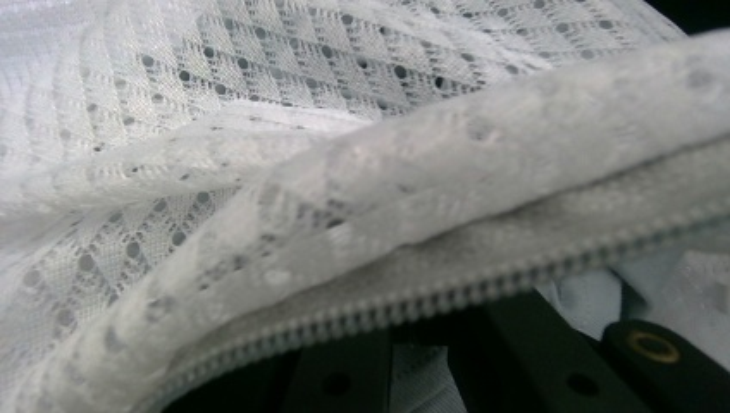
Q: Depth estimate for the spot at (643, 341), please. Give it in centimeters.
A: approximately 6.5 centimeters
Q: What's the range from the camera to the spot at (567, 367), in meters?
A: approximately 0.054 meters
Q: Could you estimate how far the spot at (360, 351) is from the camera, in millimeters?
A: approximately 61 millimeters
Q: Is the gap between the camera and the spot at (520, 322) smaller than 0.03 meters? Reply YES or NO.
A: NO
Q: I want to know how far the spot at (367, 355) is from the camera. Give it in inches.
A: approximately 2.4 inches
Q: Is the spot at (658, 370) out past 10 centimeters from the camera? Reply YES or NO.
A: NO
